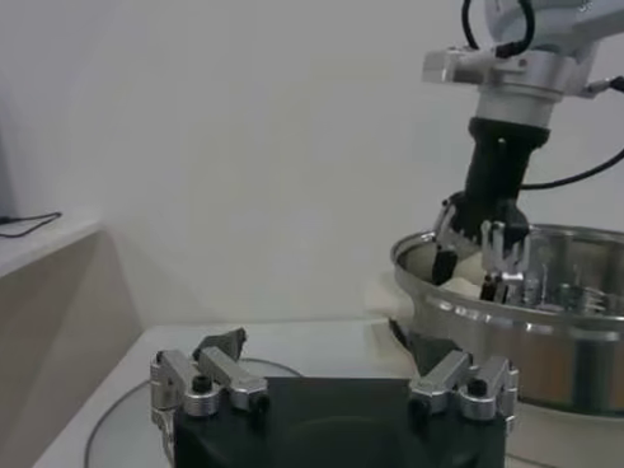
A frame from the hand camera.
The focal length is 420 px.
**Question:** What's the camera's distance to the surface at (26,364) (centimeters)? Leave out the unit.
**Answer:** 83.7

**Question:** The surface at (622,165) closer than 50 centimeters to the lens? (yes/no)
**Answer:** no

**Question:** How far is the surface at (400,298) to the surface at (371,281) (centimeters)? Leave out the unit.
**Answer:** 4.8

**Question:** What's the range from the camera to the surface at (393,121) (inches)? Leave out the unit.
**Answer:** 27.2

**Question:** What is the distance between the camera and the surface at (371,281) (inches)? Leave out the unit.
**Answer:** 16.7

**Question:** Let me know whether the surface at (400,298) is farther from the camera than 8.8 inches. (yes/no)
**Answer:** yes

